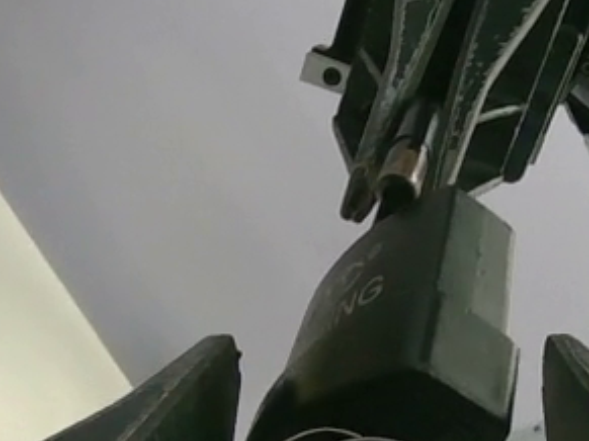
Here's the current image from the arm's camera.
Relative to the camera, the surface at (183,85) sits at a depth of 0.734 m.
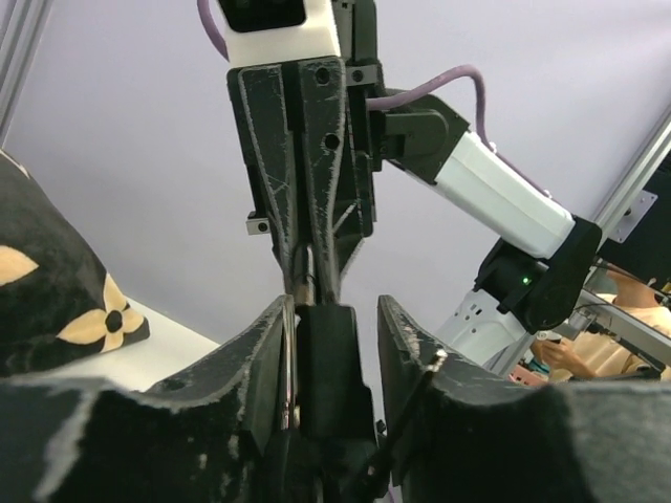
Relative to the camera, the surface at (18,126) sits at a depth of 0.721 m.
